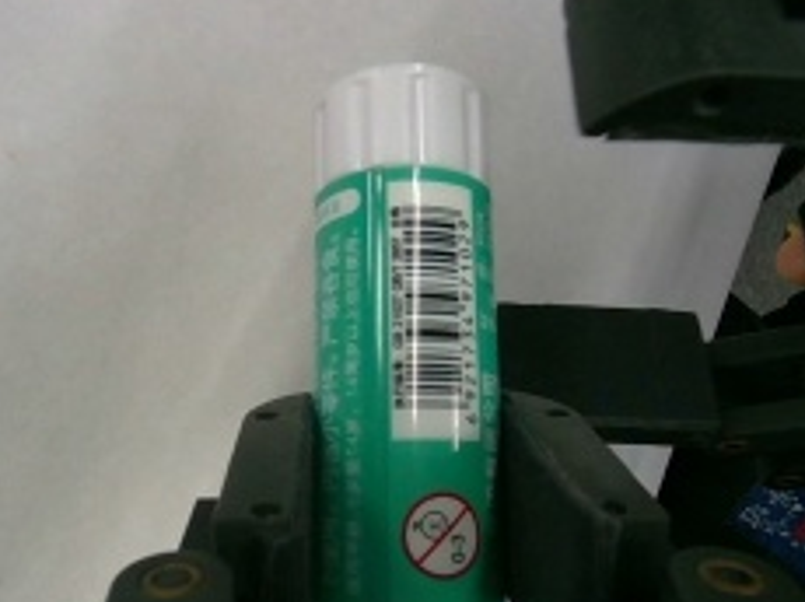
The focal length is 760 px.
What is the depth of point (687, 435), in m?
0.126
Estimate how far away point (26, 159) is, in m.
0.166
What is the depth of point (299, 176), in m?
0.186
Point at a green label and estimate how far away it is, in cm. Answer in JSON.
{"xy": [407, 309], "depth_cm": 8.3}
